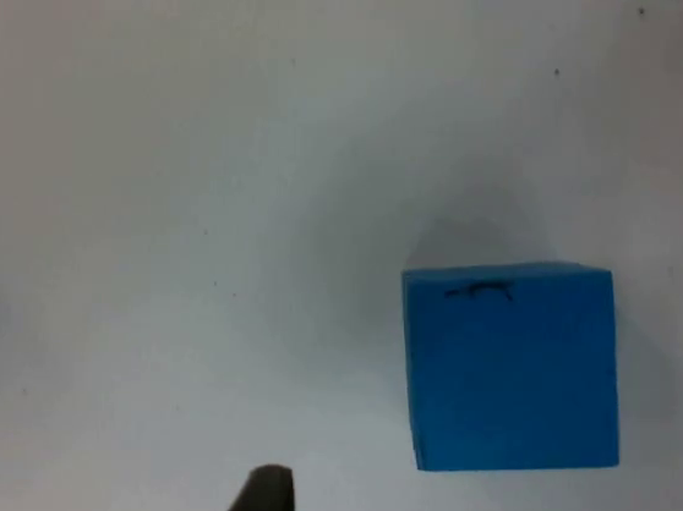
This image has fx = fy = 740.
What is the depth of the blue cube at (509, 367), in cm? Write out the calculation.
True size ≈ 5.1 cm
Opposite edges: (406, 371), (616, 363)
Apparent size = sqrt((616 - 406)^2 + (371 - 363)^2) = 210 px
Distance = focal length * true size / apparent size = 740 * 5.1 / 210 = 18.0 cm
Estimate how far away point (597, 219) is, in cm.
22.8
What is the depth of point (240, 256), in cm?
23.7
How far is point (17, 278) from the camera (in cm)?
24.2
